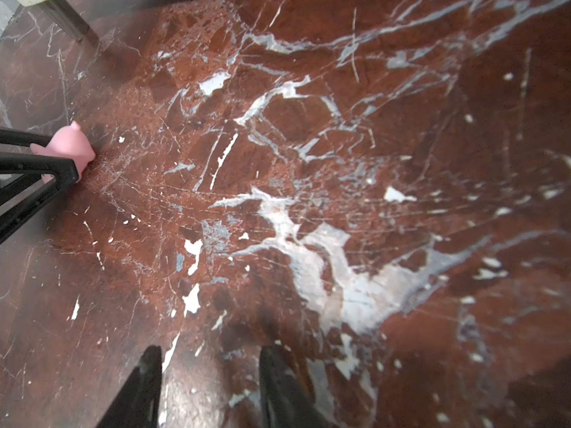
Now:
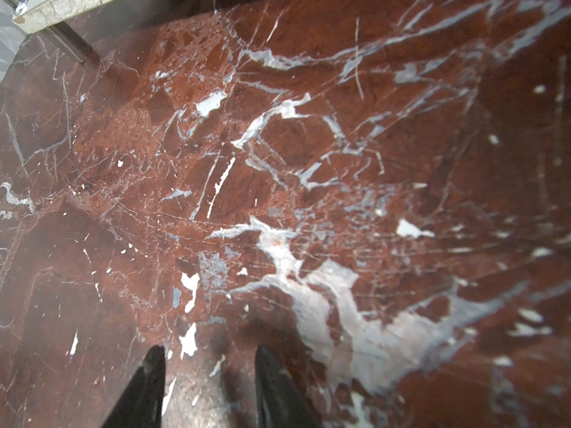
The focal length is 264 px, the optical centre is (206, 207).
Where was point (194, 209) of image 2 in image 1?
[197, 181]
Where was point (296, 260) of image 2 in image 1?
[294, 224]
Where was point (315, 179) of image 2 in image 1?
[313, 152]
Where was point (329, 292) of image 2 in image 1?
[323, 251]
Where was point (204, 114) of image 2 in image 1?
[207, 93]
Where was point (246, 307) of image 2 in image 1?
[247, 268]
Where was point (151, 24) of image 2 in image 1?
[152, 5]
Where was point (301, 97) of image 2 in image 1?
[301, 78]
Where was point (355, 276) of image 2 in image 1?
[347, 236]
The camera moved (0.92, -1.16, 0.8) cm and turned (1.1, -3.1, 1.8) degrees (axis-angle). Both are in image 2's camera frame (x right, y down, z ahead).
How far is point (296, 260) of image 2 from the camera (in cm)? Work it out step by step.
In image 1: (294, 224)
Lens distortion: small
Without the rotation = (294, 224) rotated by (-1.1, 3.1, -1.8) degrees = (311, 226)
Disparity in y = 226 - 260 = -34 px
Pixels from centre = 226 - 207 = 19 px
Depth = (focal length × move down - pixels from centre × move ahead) / disparity = (264 × (-1.16) - 19 × 0.8) / (-34) = (-306.24 - 15.2) / (-34) = -321.44 / (-34) = 9.5 cm
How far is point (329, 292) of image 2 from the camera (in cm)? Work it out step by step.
In image 1: (323, 251)
Lens distortion: small
Without the rotation = (323, 251) rotated by (-1.1, 3.1, -1.8) degrees = (342, 253)
Disparity in y = 253 - 292 = -39 px
Pixels from centre = 253 - 207 = 46 px
Depth = (focal length × move down - pixels from centre × move ahead) / disparity = (264 × (-1.16) - 46 × 0.8) / (-39) = (-306.24 - 36.8) / (-39) = -343.04 / (-39) = 8.8 cm
